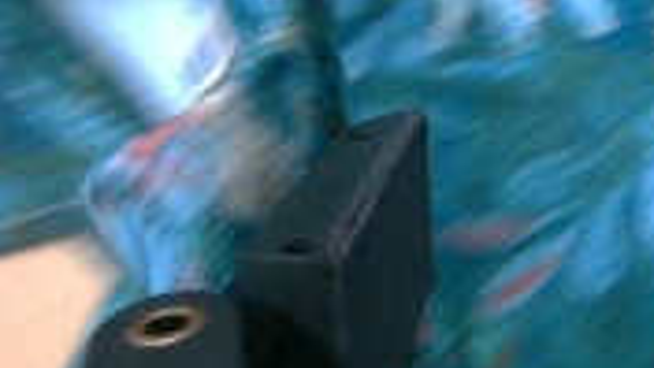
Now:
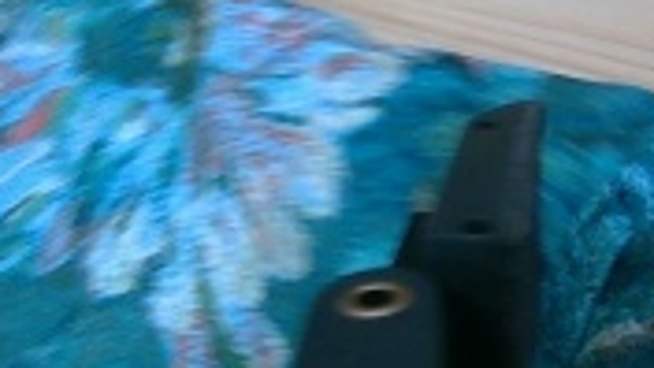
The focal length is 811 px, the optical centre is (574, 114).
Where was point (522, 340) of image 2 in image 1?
on the gripper
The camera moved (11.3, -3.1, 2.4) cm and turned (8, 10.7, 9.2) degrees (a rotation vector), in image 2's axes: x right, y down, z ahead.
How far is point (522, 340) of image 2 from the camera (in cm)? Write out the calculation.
Match in image 1: it moves with the camera, so can't triangulate
Estimated depth ≈ 7.6 cm
